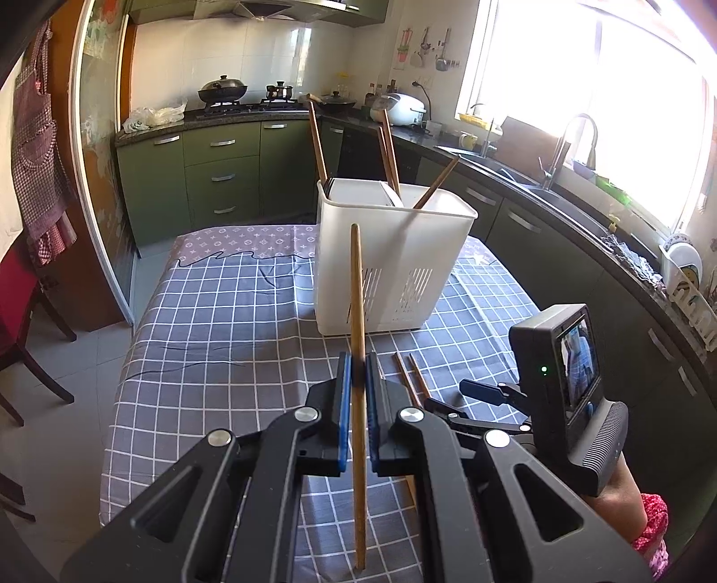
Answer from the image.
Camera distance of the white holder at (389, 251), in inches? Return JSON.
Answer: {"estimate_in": 9.3}
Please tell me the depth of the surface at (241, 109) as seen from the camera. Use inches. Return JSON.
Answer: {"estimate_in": 53.8}
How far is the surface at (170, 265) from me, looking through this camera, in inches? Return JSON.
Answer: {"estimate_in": 13.9}
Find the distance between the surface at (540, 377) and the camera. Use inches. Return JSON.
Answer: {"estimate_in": 4.7}
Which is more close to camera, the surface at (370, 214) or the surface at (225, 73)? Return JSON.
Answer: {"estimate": "surface at (370, 214)"}
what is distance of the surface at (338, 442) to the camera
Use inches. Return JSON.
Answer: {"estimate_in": 2.9}
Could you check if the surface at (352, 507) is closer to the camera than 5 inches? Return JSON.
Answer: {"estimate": false}
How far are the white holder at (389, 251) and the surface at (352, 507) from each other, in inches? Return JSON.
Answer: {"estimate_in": 8.6}
